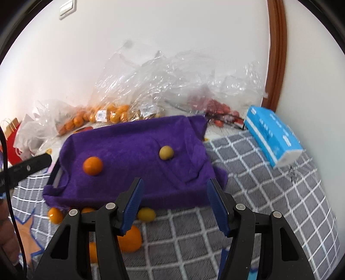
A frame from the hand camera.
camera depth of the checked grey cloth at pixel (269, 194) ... 18cm
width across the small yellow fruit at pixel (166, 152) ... 3cm
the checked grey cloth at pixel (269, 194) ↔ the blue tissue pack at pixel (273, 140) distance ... 11cm
